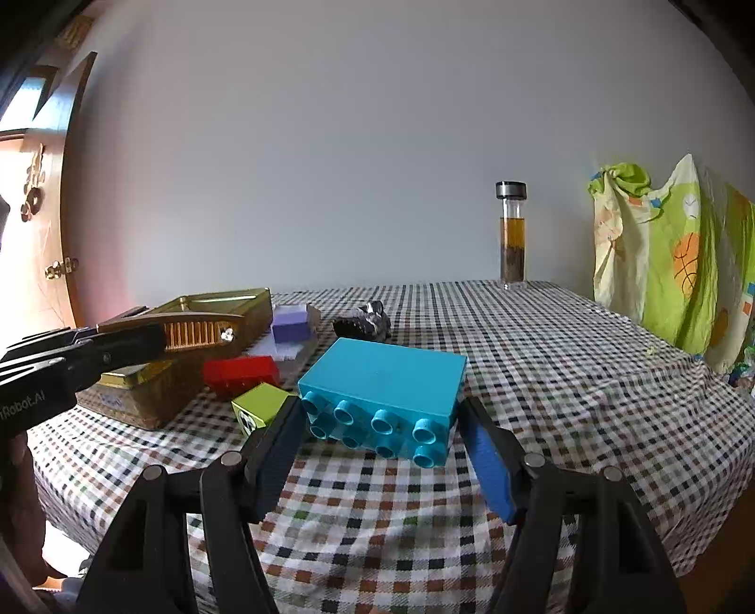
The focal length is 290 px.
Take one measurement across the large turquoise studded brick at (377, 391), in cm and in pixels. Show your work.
True size ≈ 4.5 cm
Opposite edges: (366, 448), (388, 343)
Apparent size = sqrt((388 - 366)^2 + (448 - 343)^2) = 107 px
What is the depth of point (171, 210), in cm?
57.4
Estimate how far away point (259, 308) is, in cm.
36.8
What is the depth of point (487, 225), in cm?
56.4
